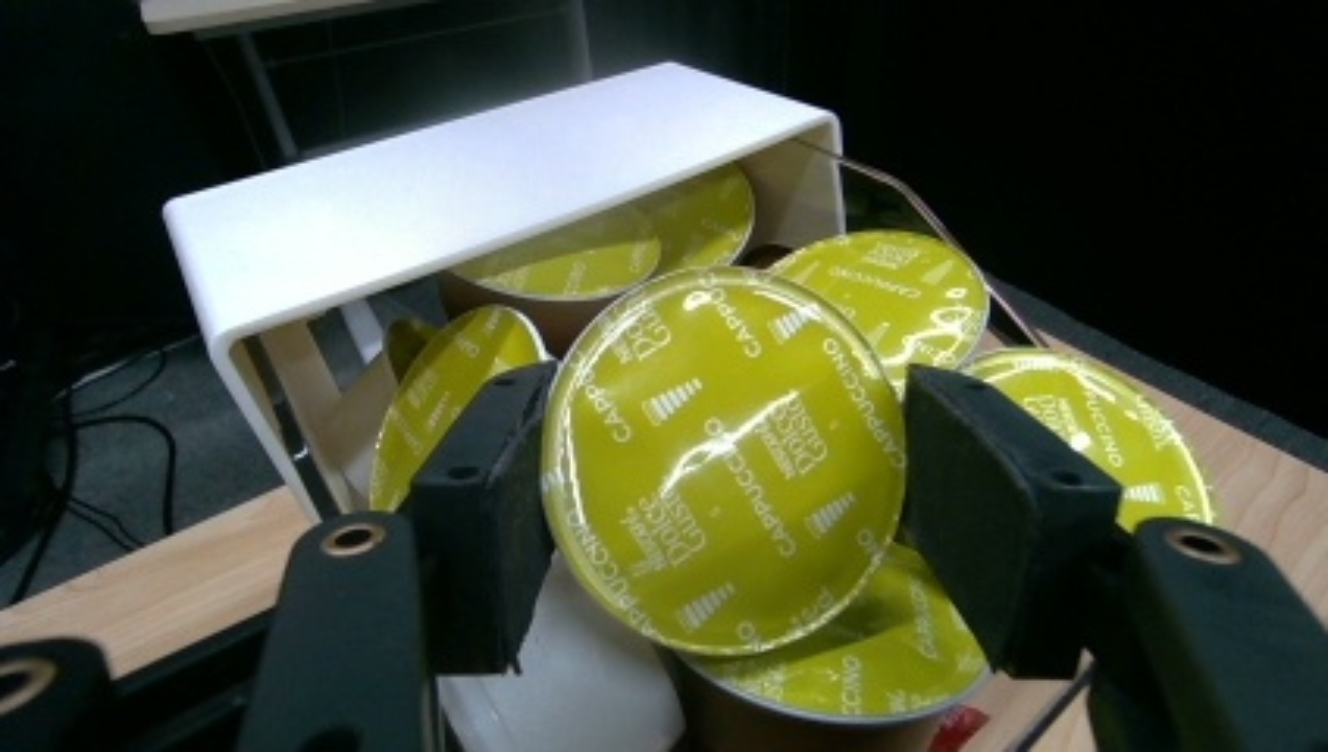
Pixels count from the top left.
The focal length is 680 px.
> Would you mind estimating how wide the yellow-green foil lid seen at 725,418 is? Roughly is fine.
0.05 meters.
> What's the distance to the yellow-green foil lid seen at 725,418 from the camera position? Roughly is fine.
0.08 meters.
